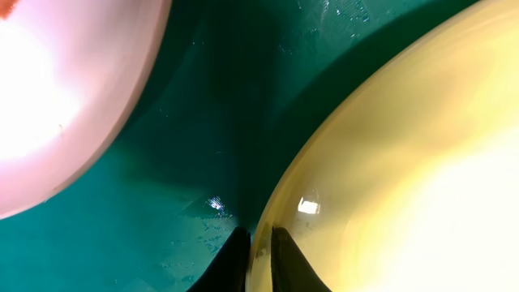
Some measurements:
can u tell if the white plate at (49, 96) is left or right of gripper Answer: Left.
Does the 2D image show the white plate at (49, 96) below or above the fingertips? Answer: Above.
